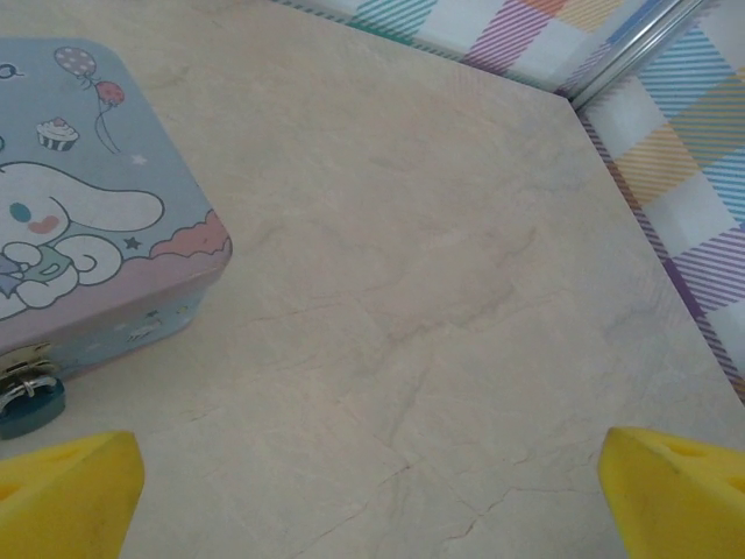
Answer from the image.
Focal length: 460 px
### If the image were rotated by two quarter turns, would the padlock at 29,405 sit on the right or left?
right

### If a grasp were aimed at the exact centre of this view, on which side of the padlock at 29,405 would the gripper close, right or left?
right

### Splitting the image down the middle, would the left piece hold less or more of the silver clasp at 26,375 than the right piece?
more

